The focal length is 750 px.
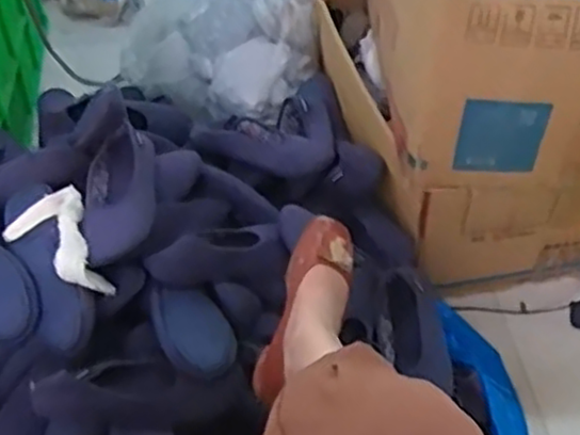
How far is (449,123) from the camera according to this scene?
987 millimetres

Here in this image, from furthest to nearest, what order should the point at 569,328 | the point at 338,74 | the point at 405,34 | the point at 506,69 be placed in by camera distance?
the point at 338,74 > the point at 569,328 > the point at 405,34 > the point at 506,69

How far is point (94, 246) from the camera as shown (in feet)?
3.196

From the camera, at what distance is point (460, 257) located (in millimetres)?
1241

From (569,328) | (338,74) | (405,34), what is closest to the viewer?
(405,34)

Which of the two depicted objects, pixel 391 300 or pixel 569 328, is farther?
pixel 569 328

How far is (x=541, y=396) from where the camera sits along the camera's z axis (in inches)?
46.19

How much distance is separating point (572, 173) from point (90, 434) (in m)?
0.750

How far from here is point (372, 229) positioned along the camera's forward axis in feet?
3.825

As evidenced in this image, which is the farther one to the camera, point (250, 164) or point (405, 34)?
point (250, 164)

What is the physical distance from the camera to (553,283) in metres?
1.323

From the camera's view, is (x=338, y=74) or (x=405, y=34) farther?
(x=338, y=74)

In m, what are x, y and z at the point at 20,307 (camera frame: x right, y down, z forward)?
(-0.338, 0.113, 0.943)

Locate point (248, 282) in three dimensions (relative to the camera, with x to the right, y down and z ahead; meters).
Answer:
(-0.061, 0.096, 1.112)

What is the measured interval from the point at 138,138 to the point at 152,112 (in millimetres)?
310

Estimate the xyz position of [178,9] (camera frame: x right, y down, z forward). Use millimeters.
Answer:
(-250, -468, 1682)

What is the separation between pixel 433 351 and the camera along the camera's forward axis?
104.2 centimetres

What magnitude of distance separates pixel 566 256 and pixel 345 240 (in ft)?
1.727

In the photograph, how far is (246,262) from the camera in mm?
1117

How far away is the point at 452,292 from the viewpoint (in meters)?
1.297

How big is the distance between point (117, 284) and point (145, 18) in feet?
2.981

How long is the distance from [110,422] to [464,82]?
637mm

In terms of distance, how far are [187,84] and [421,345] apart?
32.15 inches
